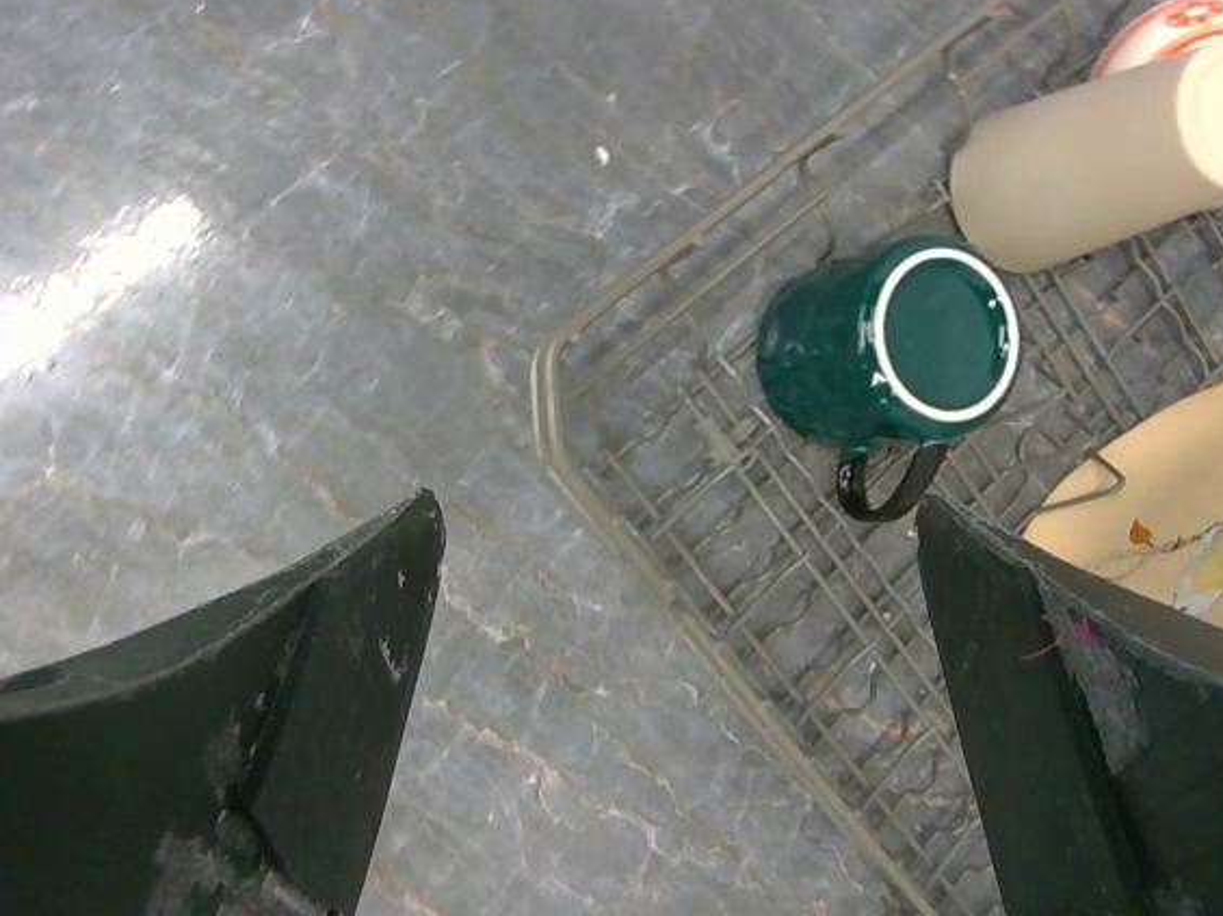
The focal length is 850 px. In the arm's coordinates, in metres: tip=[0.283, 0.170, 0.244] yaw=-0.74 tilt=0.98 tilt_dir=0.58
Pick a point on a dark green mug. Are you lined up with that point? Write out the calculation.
Dark green mug: at (892, 343)
Spot straight below the gripper: (495, 483)
Error right in the picture: about 0.137 m
Error up in the picture: about 0.053 m
Picture right, in the arm's axes = (cos(yaw), sin(yaw)) = (cos(-0.74), sin(-0.74)) = (0.738, -0.674)
Picture up, in the arm's axes = (-sin(yaw), cos(yaw)) = (0.674, 0.738)
Move = error right * picture right + error up * picture up = 0.137 * (0.738, -0.674) + 0.053 * (0.674, 0.738) = (0.137, -0.053) m
Goal = tip + move = (0.283, 0.170) + (0.137, -0.053) = (0.420, 0.117) m
Distance to move = sqrt(0.137^2 + (-0.053)^2) = 0.147 m
Lined up (within 0.02 m)? 0.147 >= 0.02, so no
